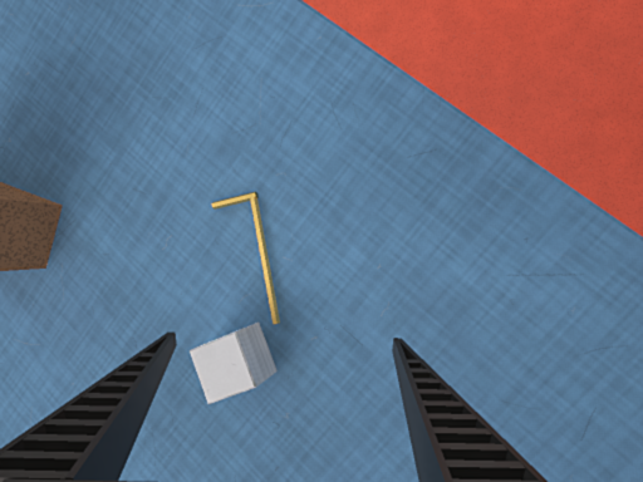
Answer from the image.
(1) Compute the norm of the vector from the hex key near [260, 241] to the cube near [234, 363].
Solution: Approx. 2.4 inches
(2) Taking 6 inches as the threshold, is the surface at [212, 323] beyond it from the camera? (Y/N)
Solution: Y
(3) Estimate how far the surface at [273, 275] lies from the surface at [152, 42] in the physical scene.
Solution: Approx. 5.9 inches
